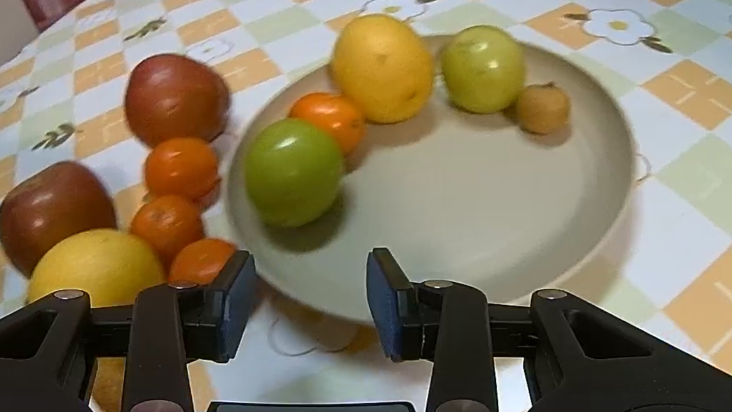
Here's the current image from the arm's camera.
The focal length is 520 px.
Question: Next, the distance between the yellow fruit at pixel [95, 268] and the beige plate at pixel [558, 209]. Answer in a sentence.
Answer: A string stretched from the yellow fruit at pixel [95, 268] to the beige plate would measure 19.9 centimeters.

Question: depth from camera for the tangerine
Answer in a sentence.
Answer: The z-distance from the camera to the tangerine is 25.7 centimeters.

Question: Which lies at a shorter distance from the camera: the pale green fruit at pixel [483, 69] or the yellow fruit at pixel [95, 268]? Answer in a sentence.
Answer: Between the pale green fruit at pixel [483, 69] and the yellow fruit at pixel [95, 268], the one that comes first in depth is the yellow fruit.

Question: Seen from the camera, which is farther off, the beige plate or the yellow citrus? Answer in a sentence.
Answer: When the beige plate and the yellow citrus are compared by camera distance, the farther is the yellow citrus.

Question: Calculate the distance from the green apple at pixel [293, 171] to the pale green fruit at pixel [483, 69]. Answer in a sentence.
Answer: The distance from the green apple to the pale green fruit at pixel [483, 69] is 11.2 centimeters.

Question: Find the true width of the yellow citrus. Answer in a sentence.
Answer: The physical width of the yellow citrus comes out to 6.0 centimeters.

